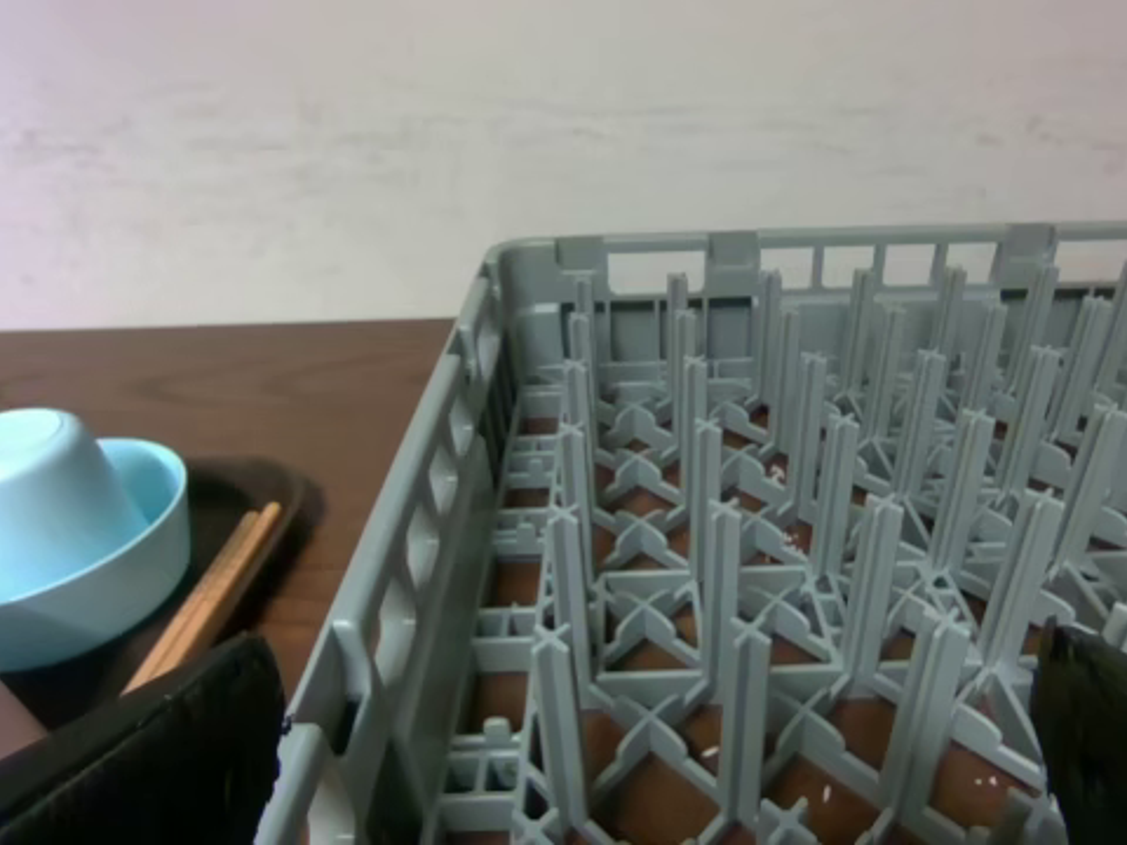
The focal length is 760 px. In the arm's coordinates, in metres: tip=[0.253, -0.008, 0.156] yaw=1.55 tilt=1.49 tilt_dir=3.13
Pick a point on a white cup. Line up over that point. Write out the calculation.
White cup: pixel (29, 512)
Going straight down, the gripper lands: below the image
Gap right in the image ≈ -0.238 m
Gap up in the image ≈ 0.165 m
Image right, in the arm's axes = (cos(yaw), sin(yaw)) = (cos(1.55), sin(1.55)) = (0.021, 1.000)
Image up, in the arm's axes = (-sin(yaw), cos(yaw)) = (-1.000, 0.021)
Move = gap right × image right + gap up × image up = -0.238 × (0.021, 1.000) + 0.165 × (-1.000, 0.021) = (-0.170, -0.235) m
New position = tip + move = (0.253, -0.008) + (-0.170, -0.235) = (0.083, -0.243) m
Distance to move = √((-0.170)² + (-0.235)²) = 0.290 m
Lined up before the move (within 0.02 m)? 0.290 ≥ 0.02, so no
